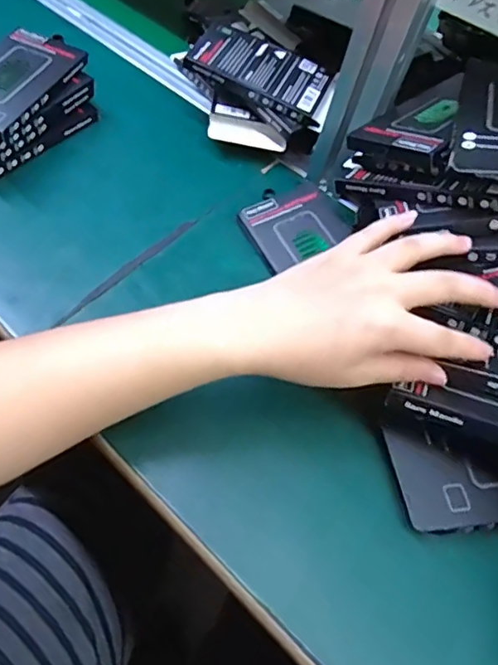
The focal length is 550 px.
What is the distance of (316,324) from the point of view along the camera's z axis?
318 mm

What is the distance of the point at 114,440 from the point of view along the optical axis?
0.38 metres

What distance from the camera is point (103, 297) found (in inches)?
16.39

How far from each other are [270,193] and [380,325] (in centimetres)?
20.5

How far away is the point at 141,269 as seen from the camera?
1.427 ft

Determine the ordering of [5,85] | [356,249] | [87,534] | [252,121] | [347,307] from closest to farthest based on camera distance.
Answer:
[347,307], [356,249], [5,85], [252,121], [87,534]

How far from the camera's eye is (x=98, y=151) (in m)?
0.49

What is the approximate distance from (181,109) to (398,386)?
0.38m

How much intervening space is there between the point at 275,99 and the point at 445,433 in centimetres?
31.0

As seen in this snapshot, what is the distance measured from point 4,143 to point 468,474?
42.5 centimetres

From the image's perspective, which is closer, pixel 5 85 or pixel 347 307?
pixel 347 307

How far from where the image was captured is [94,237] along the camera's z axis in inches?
17.35

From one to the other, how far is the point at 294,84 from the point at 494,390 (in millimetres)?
313

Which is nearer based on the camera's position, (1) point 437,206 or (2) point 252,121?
(1) point 437,206

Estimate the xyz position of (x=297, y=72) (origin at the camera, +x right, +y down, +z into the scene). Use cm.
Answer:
(4.8, -25.1, 49.2)

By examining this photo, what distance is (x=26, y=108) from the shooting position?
16.88 inches

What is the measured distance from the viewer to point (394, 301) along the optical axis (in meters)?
0.32

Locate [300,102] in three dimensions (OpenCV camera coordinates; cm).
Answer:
(4.8, -21.2, 47.4)

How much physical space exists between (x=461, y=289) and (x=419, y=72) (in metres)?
0.27

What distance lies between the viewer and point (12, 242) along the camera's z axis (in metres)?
0.43

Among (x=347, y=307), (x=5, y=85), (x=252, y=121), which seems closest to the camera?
(x=347, y=307)

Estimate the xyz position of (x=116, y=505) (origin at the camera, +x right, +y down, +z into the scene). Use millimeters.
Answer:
(-178, 221, 779)

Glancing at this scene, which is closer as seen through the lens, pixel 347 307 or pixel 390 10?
pixel 347 307
